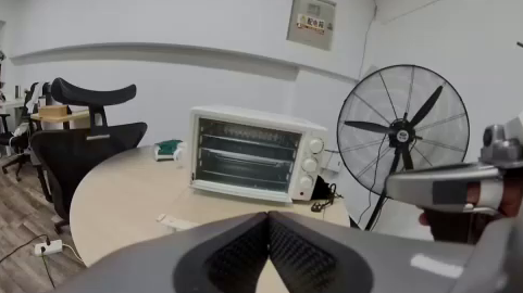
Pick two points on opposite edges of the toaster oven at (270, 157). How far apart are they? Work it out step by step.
Real size ≈ 40.2 cm
Opposite edges: (189, 145), (319, 165)
Size in pixels = √((319 − 189)² + (165 − 145)²) = 132 px
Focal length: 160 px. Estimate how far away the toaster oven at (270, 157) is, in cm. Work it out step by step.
Distance from the camera = focal length × real size ÷ size in pixels = 160 × 40.2 ÷ 132 = 48.7 cm
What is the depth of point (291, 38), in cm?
136.1
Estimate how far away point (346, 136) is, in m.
0.940
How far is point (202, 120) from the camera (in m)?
0.473
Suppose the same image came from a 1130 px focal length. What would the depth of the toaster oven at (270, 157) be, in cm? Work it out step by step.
Distance from the camera = focal length × real size ÷ size in pixels = 1130 × 40.2 ÷ 132 = 344.1 cm
